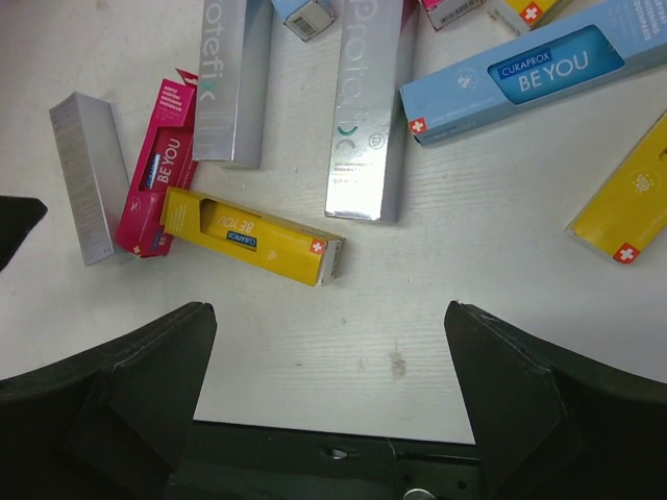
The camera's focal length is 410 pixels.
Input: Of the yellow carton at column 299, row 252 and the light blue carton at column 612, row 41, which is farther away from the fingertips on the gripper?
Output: the light blue carton
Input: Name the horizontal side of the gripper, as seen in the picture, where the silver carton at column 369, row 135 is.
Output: right
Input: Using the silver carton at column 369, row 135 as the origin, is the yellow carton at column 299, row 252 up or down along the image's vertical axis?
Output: down
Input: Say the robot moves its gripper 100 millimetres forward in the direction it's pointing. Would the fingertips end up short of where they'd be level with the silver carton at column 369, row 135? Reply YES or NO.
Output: YES
